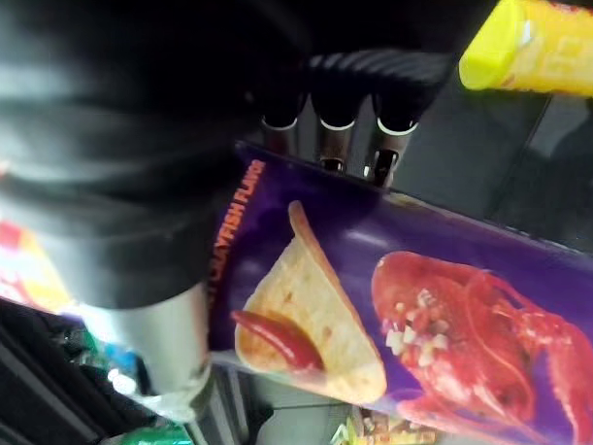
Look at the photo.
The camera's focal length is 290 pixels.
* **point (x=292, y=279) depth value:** 85 millimeters
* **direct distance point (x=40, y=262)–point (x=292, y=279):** 75 millimeters
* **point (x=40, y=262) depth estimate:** 85 millimeters
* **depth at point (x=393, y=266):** 86 millimeters
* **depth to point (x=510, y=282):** 87 millimeters
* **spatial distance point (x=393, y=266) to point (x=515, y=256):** 39 millimeters
